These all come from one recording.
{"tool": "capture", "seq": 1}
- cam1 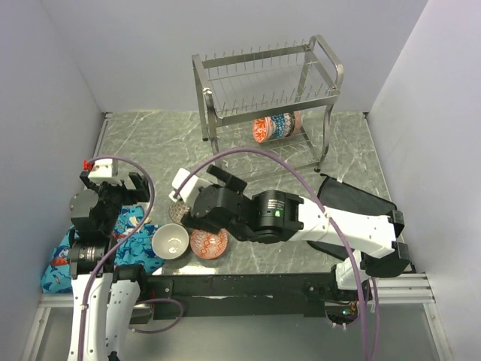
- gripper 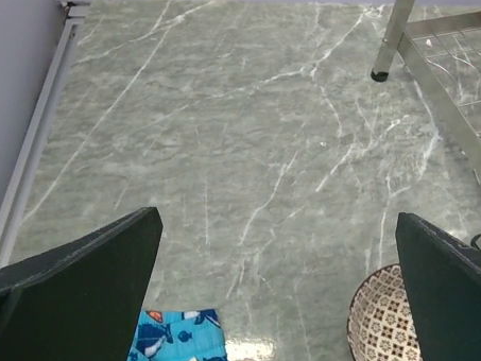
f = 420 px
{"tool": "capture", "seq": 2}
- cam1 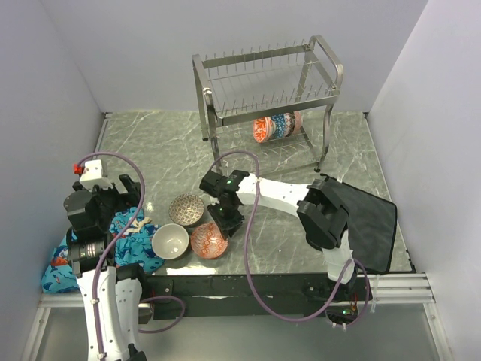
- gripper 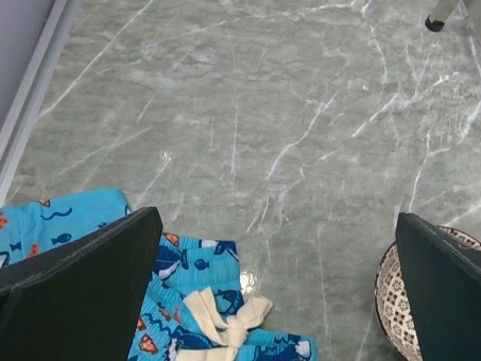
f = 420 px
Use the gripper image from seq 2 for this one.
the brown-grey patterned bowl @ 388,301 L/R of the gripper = right
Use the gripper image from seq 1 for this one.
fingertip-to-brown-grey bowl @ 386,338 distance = 11.0 in
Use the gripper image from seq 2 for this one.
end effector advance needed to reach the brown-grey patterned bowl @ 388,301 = 1.7 in
